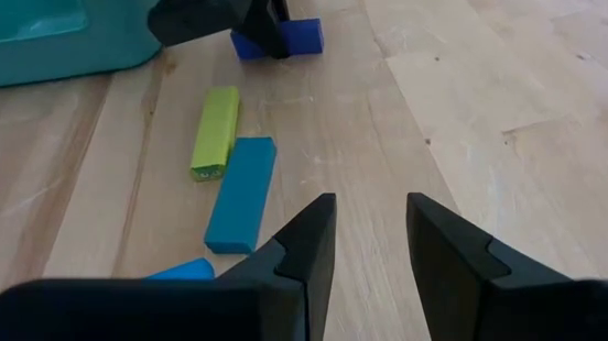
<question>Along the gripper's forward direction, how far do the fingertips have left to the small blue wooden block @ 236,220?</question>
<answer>Still 7 centimeters.</answer>
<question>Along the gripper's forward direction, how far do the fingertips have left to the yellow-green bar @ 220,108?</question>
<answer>Still 15 centimeters.</answer>
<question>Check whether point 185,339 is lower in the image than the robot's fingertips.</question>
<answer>Yes.</answer>
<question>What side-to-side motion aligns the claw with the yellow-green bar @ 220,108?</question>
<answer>For the yellow-green bar @ 220,108: 9 centimeters to the left.</answer>
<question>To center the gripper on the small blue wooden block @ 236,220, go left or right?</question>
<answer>Pretty sure it's left.</answer>
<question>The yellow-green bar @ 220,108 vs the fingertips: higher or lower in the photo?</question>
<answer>The yellow-green bar @ 220,108 is higher in the photo.</answer>
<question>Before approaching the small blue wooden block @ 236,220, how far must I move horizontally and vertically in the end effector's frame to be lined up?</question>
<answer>In the gripper frame, pointing the fingers straight at the small blue wooden block @ 236,220 calls for a shift of 6 centimeters to the left and 5 centimeters down.</answer>
